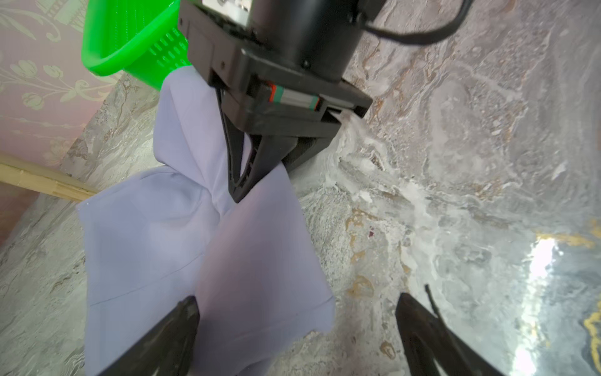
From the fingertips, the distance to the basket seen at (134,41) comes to 240 mm.
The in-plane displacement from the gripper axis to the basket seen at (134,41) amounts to 144 mm to the left and 110 mm up.
